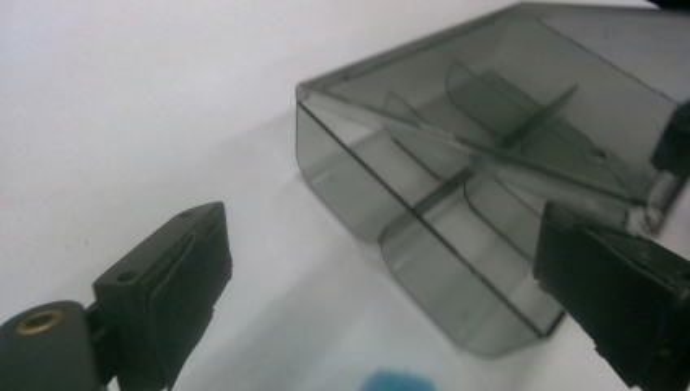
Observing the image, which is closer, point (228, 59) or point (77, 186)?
point (77, 186)

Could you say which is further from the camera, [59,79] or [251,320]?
[59,79]

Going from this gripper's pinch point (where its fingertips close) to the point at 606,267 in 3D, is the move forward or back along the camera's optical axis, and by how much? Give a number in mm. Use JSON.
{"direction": "back", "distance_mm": 45}

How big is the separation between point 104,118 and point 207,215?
0.14 m

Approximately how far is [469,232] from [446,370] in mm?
67

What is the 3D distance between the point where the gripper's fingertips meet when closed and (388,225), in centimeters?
2.7

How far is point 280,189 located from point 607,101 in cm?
20.6

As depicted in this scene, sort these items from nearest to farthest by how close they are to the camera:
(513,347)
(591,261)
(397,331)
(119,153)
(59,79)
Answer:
(591,261) < (513,347) < (397,331) < (119,153) < (59,79)

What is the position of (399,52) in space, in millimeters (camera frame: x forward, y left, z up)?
(180, -28, 73)

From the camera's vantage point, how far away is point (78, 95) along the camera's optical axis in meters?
0.19

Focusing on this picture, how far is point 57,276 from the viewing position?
0.441 feet

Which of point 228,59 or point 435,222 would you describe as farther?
point 228,59

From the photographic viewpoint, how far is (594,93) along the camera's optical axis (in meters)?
0.22

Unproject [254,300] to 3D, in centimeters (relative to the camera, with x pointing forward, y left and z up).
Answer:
(14.2, 3.6, -4.2)

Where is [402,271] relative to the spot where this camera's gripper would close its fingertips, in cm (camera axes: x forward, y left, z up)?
(4.2, -1.6, -2.6)

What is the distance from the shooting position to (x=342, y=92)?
16.2 cm

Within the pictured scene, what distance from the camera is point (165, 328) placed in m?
0.06

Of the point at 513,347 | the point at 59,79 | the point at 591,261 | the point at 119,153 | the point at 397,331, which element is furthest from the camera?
the point at 59,79

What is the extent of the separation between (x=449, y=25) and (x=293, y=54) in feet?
0.48

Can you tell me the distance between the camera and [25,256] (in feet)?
0.45

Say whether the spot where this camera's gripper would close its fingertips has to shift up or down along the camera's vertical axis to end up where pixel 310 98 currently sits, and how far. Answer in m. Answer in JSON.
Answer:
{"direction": "up", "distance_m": 0.049}

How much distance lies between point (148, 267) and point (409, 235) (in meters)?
0.09

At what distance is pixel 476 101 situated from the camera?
9.29 inches

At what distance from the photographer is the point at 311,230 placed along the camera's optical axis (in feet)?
0.54

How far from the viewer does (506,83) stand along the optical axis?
0.26m

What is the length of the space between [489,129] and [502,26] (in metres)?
0.07

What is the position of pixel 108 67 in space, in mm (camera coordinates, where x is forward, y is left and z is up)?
(204, 138, 75)
